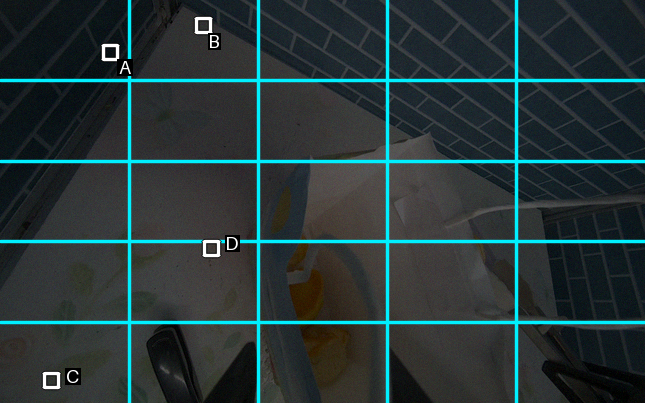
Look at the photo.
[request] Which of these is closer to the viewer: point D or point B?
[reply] Point D
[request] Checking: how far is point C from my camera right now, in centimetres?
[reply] 25.4 centimetres
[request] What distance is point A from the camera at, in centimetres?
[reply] 36.5 centimetres
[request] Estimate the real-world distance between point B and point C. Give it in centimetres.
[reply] 56.9 centimetres
